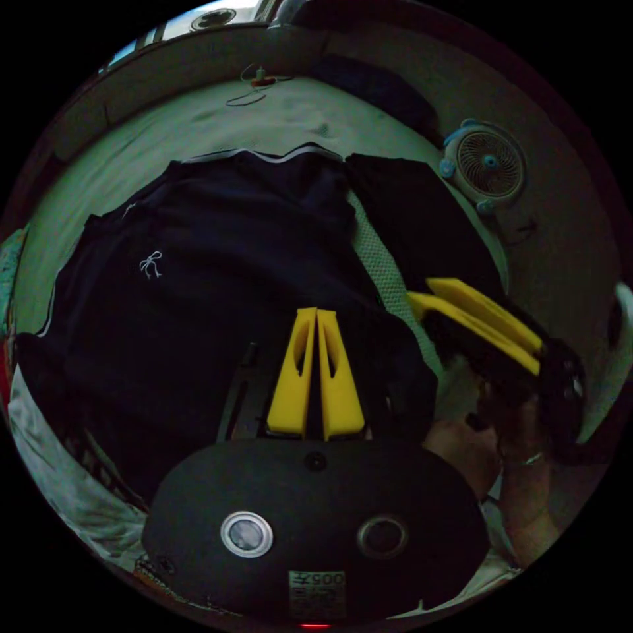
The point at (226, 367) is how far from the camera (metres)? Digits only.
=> 0.256
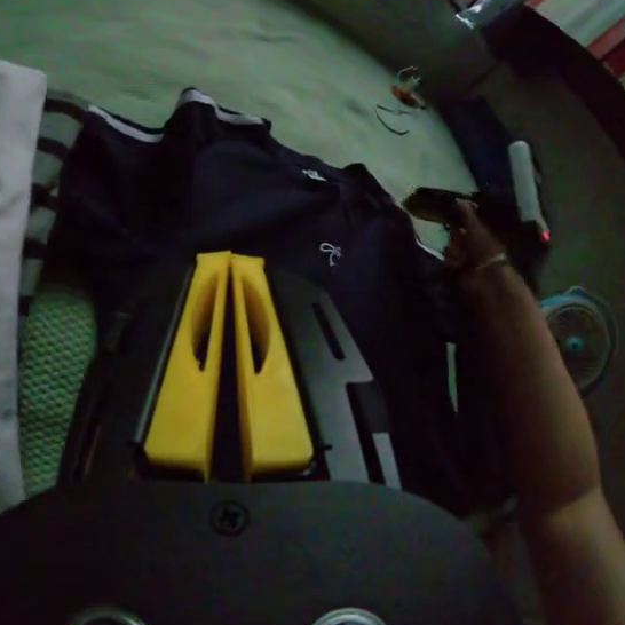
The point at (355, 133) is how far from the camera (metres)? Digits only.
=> 0.856
